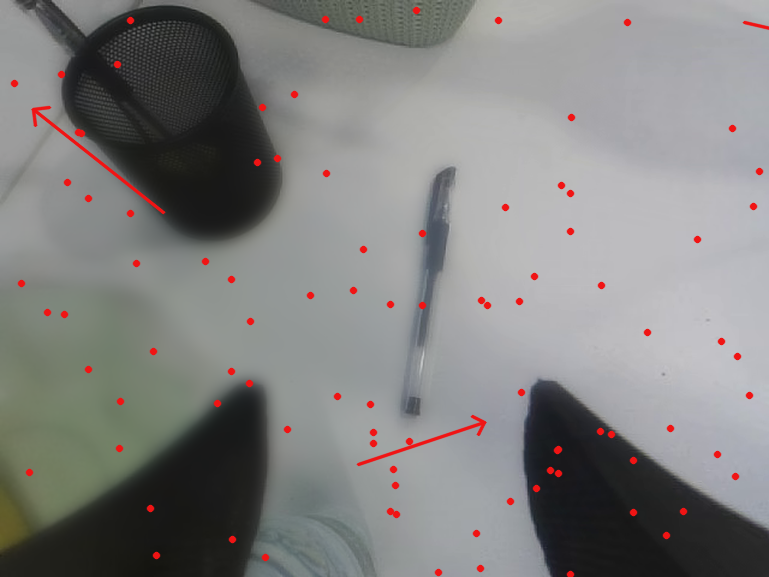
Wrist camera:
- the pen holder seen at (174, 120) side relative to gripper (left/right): left
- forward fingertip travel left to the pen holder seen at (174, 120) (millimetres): 256
